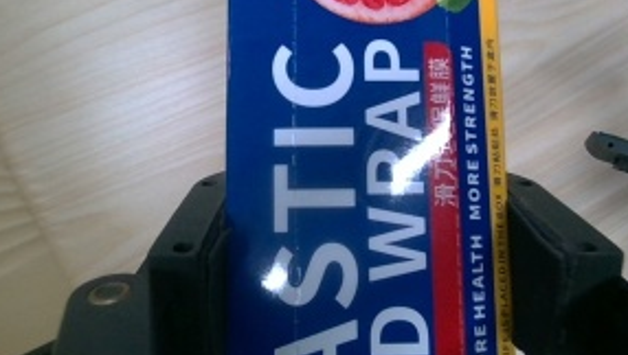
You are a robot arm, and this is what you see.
[request] Can you estimate how far the surface at <135, 246> is from the box located at <359, 185>? [cm] No need to be exact.
[reply] Around 24 cm
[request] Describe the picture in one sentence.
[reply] A blue box with large white lettering and a red strip sits between black gripper fingers, above a light wood-grain surface.
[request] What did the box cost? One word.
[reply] Unknown
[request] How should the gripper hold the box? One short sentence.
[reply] Grip it gently by its sides so the cardboard isn't crushed.
[request] Are the camera and the box located at <359, 185> more than 4.1 cm apart? Reply YES or NO.
[reply] YES
[request] I need the actual distance from the surface at <113, 310> to the surface at <227, 220>, not the on-screen one. [cm] No need to be exact.
[reply] Around 3 cm
